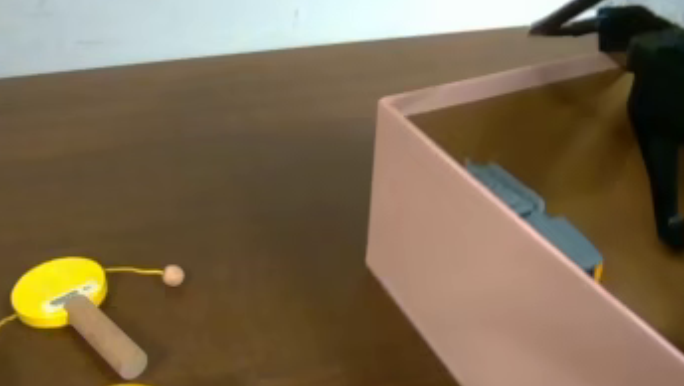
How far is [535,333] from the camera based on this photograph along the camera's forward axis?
0.798 ft

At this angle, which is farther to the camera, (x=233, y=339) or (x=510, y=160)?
(x=510, y=160)

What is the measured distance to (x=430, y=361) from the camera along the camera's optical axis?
312mm

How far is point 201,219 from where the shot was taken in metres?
0.399

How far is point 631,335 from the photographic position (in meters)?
0.202

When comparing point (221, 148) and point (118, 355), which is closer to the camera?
point (118, 355)

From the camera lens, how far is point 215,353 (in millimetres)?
310

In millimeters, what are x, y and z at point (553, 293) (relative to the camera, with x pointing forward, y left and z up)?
(229, -72, -35)

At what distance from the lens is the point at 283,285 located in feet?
1.154

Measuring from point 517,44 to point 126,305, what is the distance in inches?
18.25

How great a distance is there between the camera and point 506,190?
12.50 inches

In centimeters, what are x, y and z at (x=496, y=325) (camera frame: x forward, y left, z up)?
(26.5, -6.1, -5.4)

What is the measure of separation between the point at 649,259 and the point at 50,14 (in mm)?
494

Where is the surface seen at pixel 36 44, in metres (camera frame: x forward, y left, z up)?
(0.554, 0.271, 0.132)

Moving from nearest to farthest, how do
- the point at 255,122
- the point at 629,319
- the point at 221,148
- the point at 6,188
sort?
the point at 629,319 → the point at 6,188 → the point at 221,148 → the point at 255,122

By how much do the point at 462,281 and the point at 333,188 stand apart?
0.541 ft

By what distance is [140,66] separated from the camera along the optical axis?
0.582 m

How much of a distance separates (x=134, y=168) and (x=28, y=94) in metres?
0.165

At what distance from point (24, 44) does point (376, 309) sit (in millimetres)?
412

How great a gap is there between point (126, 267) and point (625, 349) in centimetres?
26.0

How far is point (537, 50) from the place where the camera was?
0.629m

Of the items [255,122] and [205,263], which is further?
[255,122]

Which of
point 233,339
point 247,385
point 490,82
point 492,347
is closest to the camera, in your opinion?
point 492,347
